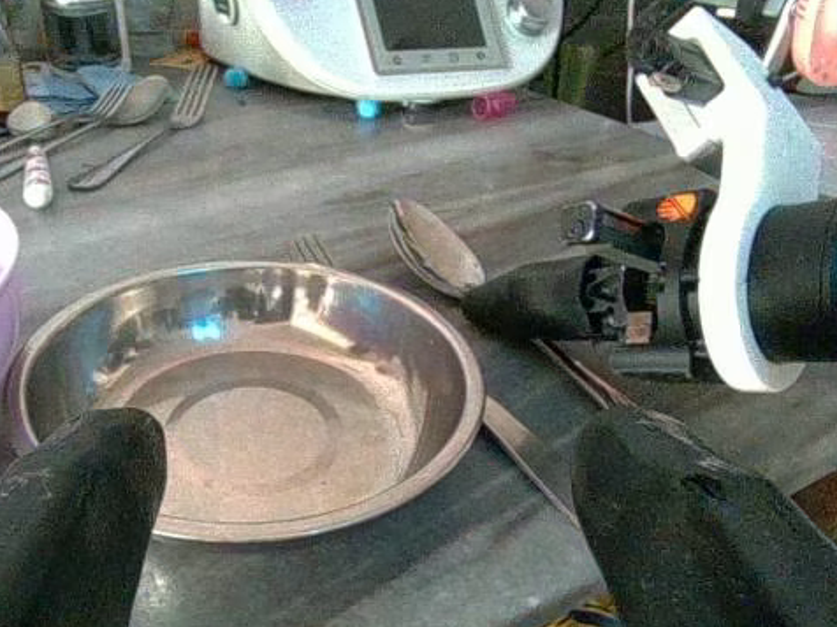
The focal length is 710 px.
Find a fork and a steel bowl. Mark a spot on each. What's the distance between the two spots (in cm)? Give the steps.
Fork: pixel (187, 111), depth ≈ 52.0 cm
Steel bowl: pixel (315, 396), depth ≈ 25.3 cm
Gap across the image ≈ 23.4 cm
Depth gap = 52.0 - 25.3 = 26.7 cm
Distance = √(gap across the image² + depth gap²) = √(23.4² + 26.7²) = 35.5 cm
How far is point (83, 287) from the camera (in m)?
0.313
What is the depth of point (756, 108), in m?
0.197
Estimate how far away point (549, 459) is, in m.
0.235
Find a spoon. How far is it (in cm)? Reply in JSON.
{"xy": [148, 93], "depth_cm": 51.6}
